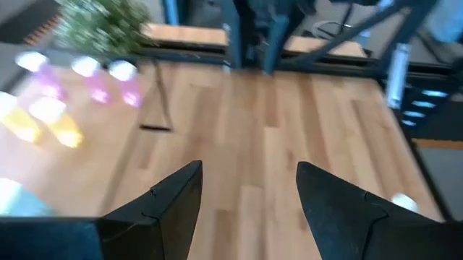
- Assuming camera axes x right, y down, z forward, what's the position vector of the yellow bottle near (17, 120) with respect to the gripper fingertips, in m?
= (-0.261, -0.033, 0.160)
